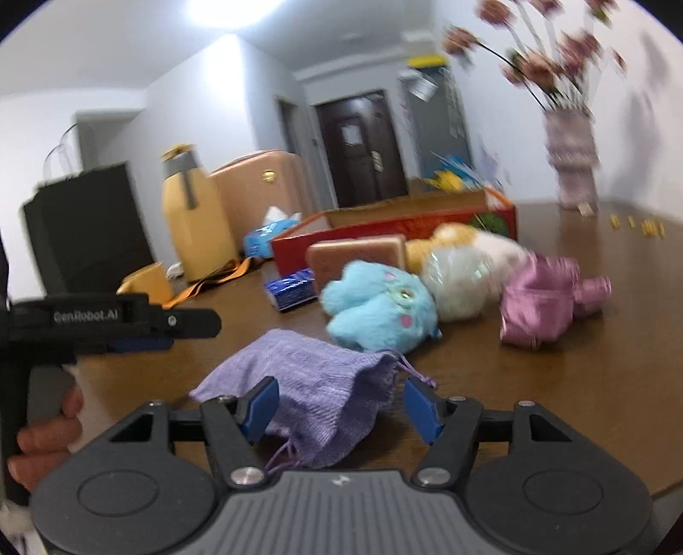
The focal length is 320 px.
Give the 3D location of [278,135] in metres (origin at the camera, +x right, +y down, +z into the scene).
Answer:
(-0.718, -1.915, 3.103)

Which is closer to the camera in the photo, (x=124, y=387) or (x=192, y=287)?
(x=124, y=387)

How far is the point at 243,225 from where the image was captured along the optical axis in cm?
73.8

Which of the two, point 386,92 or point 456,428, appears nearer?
point 456,428

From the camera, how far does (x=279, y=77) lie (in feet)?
10.477

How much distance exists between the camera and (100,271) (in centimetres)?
47.7

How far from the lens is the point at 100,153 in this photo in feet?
9.369

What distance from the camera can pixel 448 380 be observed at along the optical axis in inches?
7.60

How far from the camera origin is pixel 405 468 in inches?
5.32

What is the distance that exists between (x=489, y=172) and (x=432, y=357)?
243.0 centimetres

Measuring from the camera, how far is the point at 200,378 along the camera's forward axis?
26.4 cm

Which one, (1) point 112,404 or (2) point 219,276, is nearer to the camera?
(1) point 112,404

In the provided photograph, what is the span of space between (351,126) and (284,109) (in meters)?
1.240

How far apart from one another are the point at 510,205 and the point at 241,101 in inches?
118.55

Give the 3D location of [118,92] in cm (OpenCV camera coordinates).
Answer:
(-244.7, -234.7, 217.2)

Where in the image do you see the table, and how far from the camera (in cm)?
[555, 384], 15.7 cm

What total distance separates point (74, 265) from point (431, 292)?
583mm

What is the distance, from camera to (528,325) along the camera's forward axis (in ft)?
0.606
